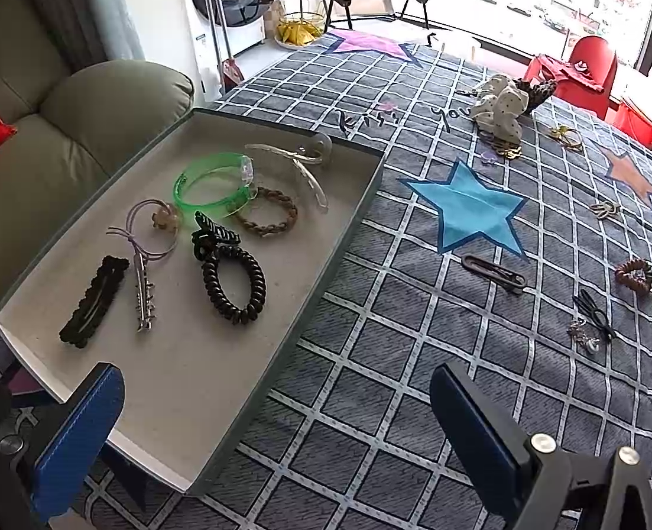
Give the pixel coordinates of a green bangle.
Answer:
(212,191)

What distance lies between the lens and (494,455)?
0.222 ft

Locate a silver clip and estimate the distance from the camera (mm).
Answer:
[142,294], 236 mm

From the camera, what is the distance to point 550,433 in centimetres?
19.9

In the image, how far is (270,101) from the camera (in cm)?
41.5

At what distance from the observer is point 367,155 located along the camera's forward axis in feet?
1.009

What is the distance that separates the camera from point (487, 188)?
333 millimetres

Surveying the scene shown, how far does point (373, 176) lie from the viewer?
280 mm

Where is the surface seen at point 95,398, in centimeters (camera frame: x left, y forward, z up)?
(6.1, 8.0, -3.7)

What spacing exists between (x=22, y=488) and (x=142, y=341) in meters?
0.193

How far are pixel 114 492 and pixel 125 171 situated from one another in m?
0.268

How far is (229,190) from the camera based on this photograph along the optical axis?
0.311m

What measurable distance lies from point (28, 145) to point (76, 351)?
23.34 inches

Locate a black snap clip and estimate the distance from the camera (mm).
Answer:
(94, 301), 233 mm

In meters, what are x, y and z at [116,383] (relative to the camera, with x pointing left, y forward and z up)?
(0.062, 0.093, -0.037)

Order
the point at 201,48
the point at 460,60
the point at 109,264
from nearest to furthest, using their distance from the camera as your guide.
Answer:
1. the point at 109,264
2. the point at 460,60
3. the point at 201,48

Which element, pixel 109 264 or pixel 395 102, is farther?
pixel 395 102

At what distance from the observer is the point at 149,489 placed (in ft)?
0.550

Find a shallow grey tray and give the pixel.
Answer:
(227, 398)

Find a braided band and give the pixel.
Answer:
[268, 213]

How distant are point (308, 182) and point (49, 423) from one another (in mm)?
246

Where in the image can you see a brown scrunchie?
(636,275)
